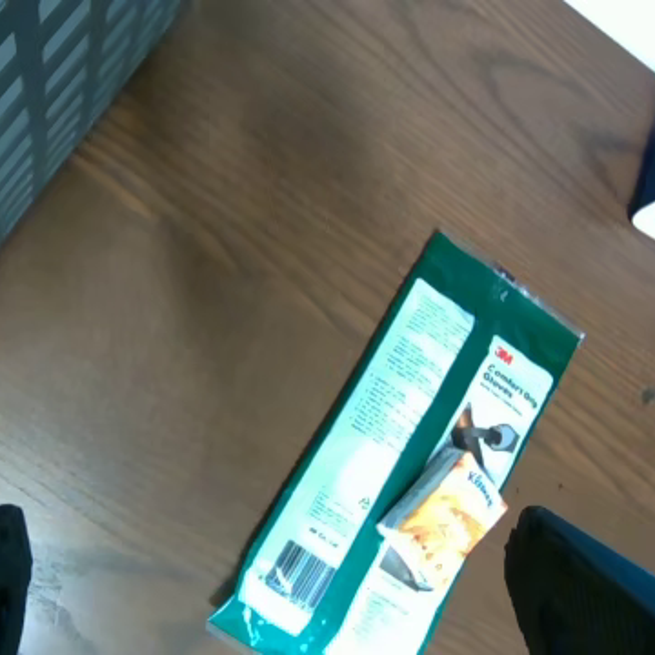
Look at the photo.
Question: If the package at (472, 346) and the barcode at (301, 574) exchange spots in this image, where does the package at (472, 346) sit relative to the barcode at (301, 574), left or right?
Answer: left

Question: If a robot that mixes up left and right were told to grab the one on the right in this view, which of the package at (472, 346) or the barcode at (301, 574) would it grab?
Answer: the barcode

Question: With image rows numbered from the top starting at zero, is the row number of the barcode at (301, 574) larger than that of the package at (472, 346)?
Answer: yes

